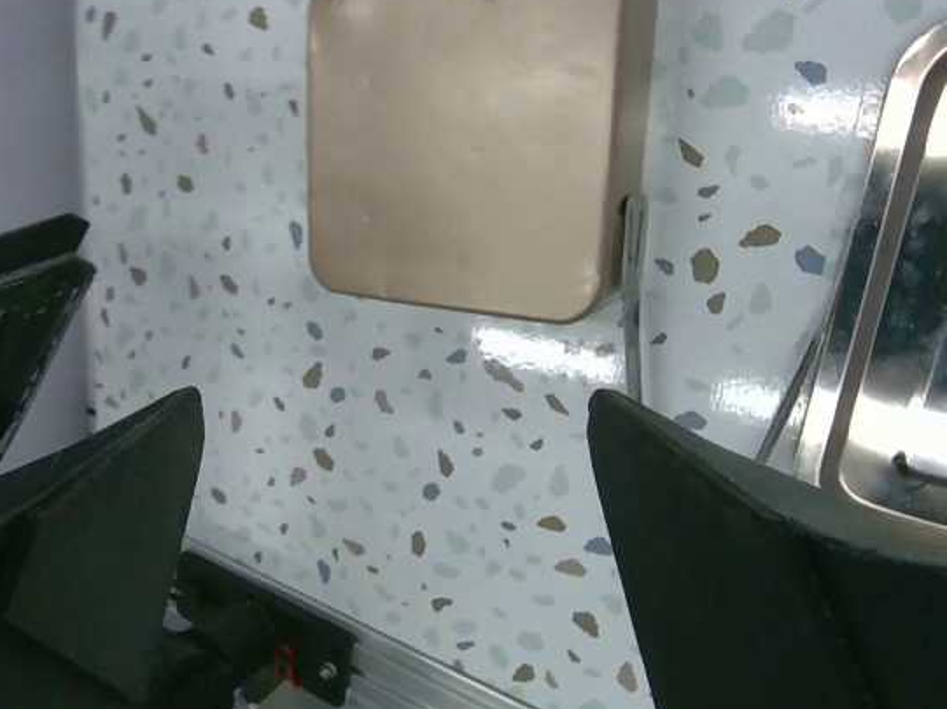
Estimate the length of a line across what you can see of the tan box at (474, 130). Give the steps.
Real span: about 19.0 cm
Edge pixels: (308, 130), (645, 130)
Apparent span = 645 - 308 = 337 px
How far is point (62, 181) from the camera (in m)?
0.672
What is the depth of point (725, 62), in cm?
34.8
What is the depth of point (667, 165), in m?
0.371
